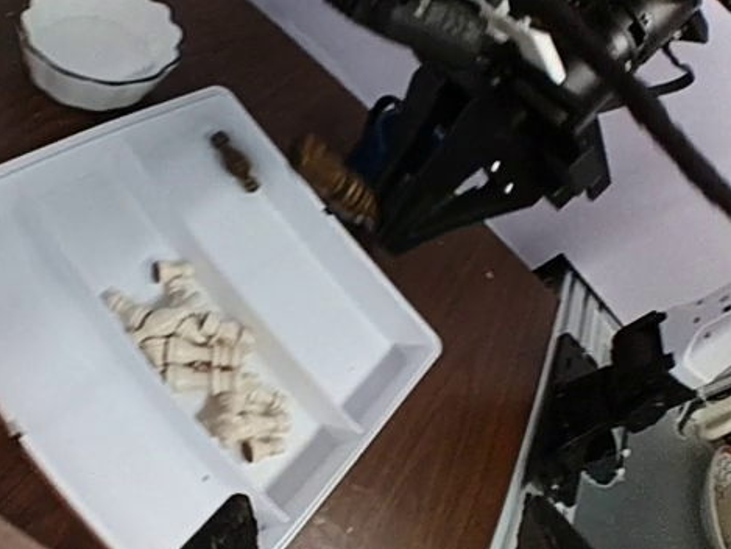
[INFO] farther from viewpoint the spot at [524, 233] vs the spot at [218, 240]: the spot at [524, 233]
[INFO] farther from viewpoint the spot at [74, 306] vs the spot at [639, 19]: the spot at [74, 306]
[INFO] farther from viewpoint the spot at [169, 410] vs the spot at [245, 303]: the spot at [245, 303]
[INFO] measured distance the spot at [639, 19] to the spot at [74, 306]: 34 cm
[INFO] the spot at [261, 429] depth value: 31 cm
